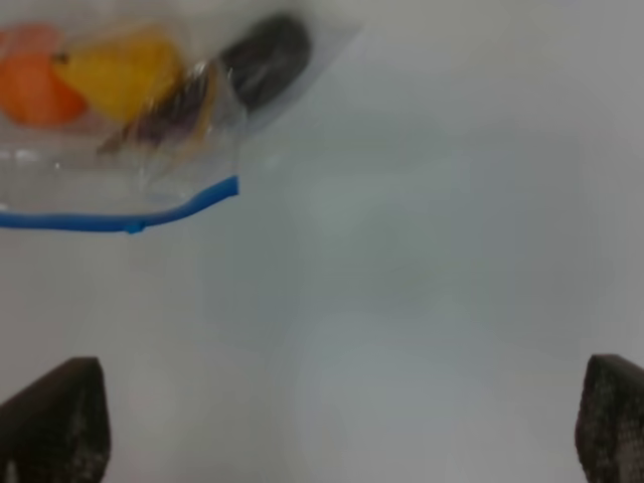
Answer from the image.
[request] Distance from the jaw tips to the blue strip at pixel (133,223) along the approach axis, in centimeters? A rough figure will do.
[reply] Around 31 cm.
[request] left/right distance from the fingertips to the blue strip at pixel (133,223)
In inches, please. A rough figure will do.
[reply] Left by 5 in.
